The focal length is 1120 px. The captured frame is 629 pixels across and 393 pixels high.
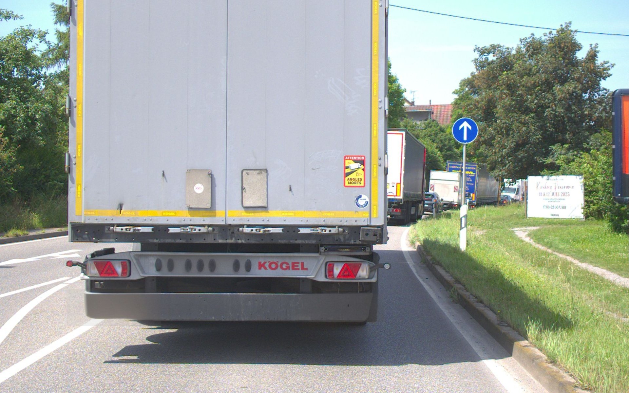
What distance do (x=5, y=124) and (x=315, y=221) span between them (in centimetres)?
2316

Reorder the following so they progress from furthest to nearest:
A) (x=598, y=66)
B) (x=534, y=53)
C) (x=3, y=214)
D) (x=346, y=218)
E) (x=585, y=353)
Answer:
(x=534, y=53) → (x=598, y=66) → (x=3, y=214) → (x=346, y=218) → (x=585, y=353)

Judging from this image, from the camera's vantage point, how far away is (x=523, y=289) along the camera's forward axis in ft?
44.4

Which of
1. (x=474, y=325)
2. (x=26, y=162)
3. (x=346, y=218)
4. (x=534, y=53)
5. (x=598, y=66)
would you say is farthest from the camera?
(x=534, y=53)

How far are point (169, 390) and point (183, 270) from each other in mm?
1146

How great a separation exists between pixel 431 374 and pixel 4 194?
75.5ft

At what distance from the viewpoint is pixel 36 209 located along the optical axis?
3229cm

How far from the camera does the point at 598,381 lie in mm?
7523

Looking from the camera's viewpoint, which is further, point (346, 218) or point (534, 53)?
point (534, 53)

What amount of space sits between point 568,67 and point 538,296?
38388 millimetres

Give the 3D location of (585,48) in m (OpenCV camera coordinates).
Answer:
(12.65, -6.61, 51.95)

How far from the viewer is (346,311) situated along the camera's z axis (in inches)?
350

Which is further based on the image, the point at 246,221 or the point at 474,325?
the point at 474,325

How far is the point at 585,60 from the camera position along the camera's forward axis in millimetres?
50914

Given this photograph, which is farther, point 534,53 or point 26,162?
point 534,53

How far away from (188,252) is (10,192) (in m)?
21.2

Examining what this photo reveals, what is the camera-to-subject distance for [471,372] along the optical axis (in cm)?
896

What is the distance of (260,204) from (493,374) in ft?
7.53

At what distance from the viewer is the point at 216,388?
822cm

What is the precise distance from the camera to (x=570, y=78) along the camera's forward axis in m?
50.4

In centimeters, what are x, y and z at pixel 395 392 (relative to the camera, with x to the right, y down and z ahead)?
(61, 146, 826)

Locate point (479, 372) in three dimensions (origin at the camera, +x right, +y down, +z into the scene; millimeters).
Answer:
(1344, 1437, 9010)

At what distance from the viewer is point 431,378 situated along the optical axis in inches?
340
